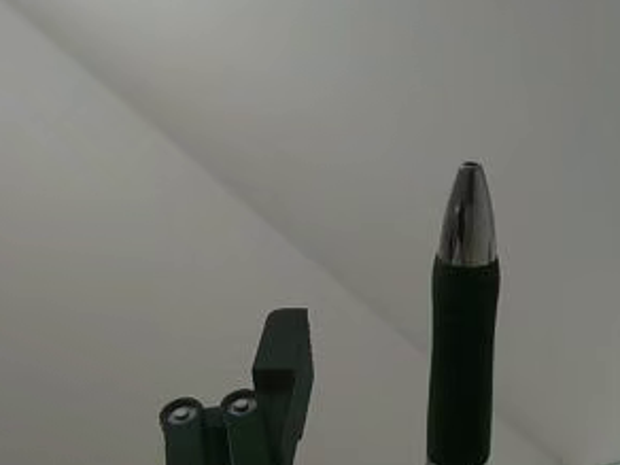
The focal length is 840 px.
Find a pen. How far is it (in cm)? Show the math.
Location: (468, 328)
Edges: (432, 323), (496, 325)
Size in pixels = sqrt((496 - 432)^2 + (325 - 323)^2) = 64 px
True size: about 1.1 cm
Distance = focal length * true size / size in pixels = 840 * 1.1 / 64 = 14.4 cm
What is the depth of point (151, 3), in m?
0.753
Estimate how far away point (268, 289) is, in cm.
88.0
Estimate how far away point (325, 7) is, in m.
0.591
